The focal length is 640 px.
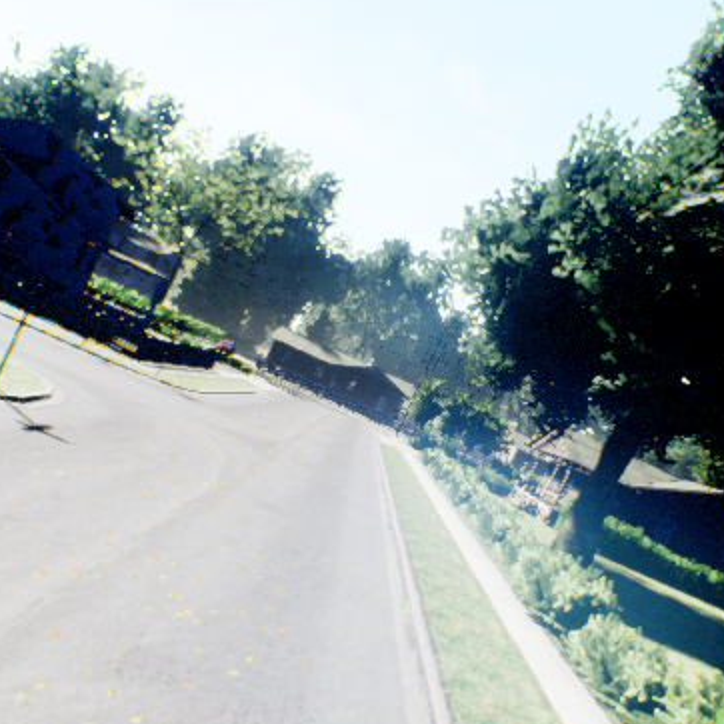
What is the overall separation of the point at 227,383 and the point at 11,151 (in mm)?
21196

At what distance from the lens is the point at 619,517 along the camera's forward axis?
4107 cm

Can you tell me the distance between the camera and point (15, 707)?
16.0 feet

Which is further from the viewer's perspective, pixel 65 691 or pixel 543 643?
pixel 543 643

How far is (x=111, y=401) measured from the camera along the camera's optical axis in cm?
1844

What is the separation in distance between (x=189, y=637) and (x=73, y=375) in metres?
14.8

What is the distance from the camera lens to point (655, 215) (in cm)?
1837

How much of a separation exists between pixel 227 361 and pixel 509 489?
29204 mm

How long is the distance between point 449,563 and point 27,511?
10.1 metres

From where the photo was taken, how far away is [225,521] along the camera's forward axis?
11697mm

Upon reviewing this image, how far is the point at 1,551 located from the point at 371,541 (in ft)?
29.8

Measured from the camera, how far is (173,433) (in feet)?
57.9

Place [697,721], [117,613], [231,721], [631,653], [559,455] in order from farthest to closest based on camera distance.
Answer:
1. [559,455]
2. [631,653]
3. [697,721]
4. [117,613]
5. [231,721]

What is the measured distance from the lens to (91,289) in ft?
184

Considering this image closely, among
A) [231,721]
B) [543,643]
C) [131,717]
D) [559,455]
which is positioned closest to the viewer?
[131,717]

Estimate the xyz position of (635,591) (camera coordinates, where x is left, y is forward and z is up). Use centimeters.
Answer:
(-1212, 2660, -1020)

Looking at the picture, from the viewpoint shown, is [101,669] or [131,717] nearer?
[131,717]

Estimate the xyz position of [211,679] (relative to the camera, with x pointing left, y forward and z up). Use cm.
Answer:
(146, 629, -314)

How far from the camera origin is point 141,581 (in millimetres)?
7857

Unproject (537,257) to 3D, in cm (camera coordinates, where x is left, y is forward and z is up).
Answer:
(-716, 2557, 415)

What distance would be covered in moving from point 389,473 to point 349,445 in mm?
6396

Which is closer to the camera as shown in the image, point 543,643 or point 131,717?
point 131,717

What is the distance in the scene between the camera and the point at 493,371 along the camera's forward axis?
107 feet
